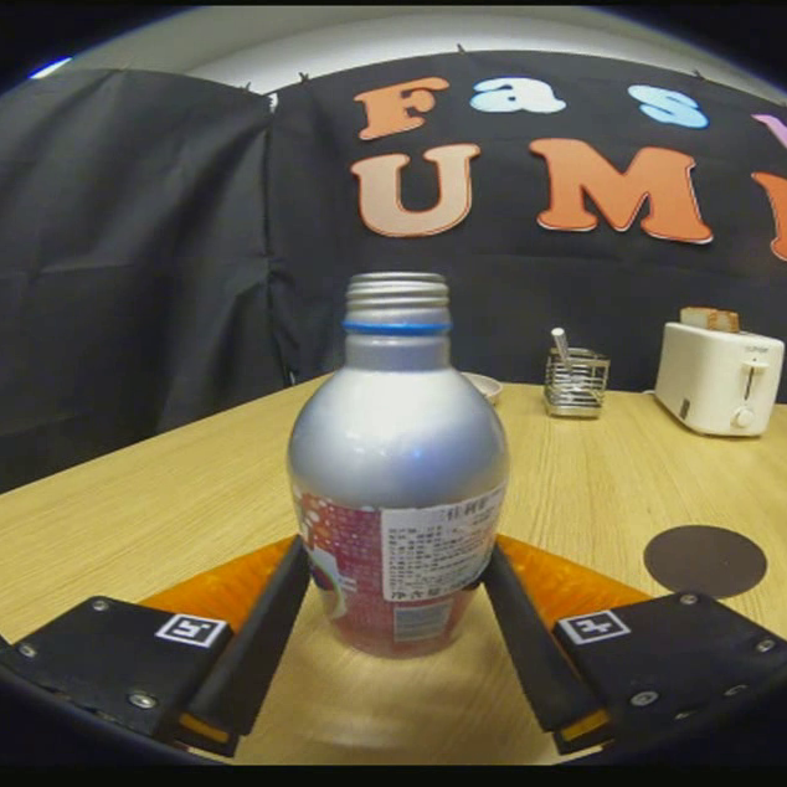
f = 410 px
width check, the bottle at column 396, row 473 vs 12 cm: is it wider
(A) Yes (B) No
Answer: (B)
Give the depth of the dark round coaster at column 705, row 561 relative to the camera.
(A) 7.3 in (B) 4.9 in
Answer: (A)
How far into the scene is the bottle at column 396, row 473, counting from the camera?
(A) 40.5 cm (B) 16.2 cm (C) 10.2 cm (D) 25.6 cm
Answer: (C)
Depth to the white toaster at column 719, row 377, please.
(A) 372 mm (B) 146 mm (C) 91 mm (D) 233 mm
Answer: (A)
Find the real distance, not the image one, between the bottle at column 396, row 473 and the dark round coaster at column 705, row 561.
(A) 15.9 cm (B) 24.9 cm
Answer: (B)
